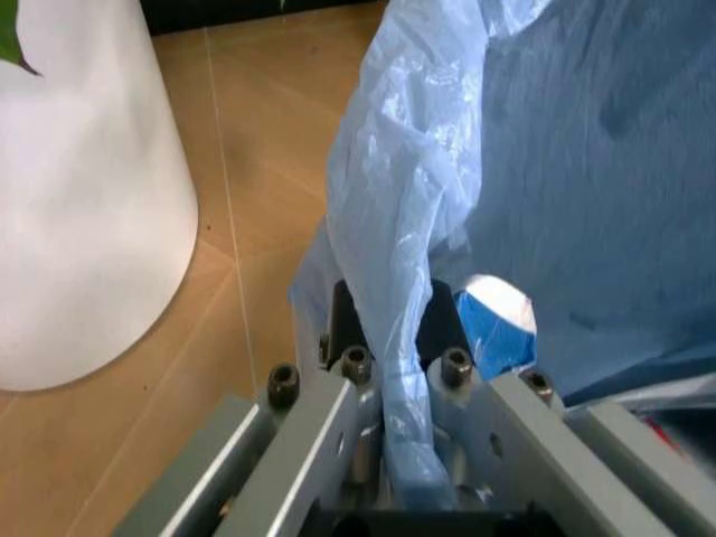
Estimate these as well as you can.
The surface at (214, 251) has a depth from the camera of 52.8 cm.
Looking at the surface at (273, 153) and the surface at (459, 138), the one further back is the surface at (273, 153).
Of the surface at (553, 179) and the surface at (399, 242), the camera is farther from the surface at (553, 179).
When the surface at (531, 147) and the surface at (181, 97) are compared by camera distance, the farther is the surface at (181, 97).
